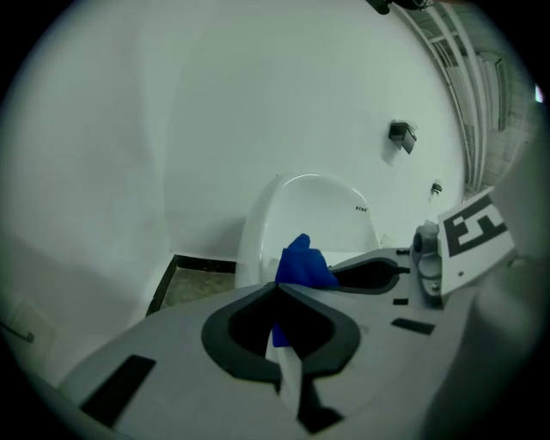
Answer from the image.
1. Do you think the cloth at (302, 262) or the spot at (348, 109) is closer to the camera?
the cloth at (302, 262)
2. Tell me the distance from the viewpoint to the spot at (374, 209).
74.3 centimetres
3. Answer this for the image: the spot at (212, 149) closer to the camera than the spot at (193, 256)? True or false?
true
